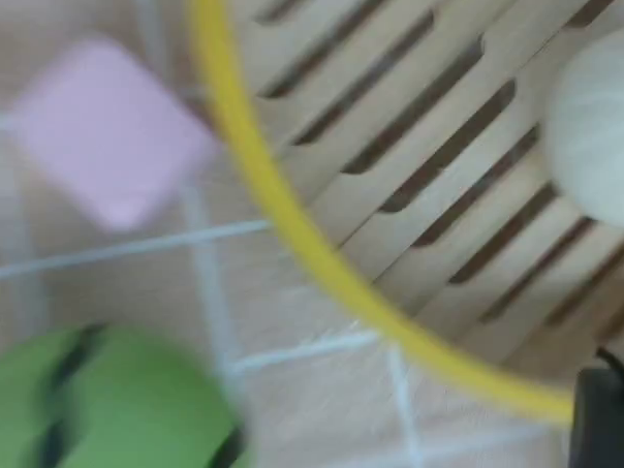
Estimate the distance between the camera and the point at (203, 267). (Unit: millimetres) Return JSON. Answer: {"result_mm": 287}
Please verify whether the lens is less than 150 mm from the point at (354, 348). Return JSON. Answer: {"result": false}
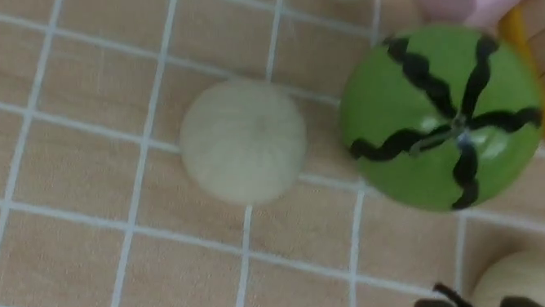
Estimate the distance between the camera and the point at (81, 252). (Unit: millimetres) Return JSON. Answer: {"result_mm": 278}
Please verify whether the lens is less than 600 mm from the point at (81, 104). Return JSON. Answer: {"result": true}
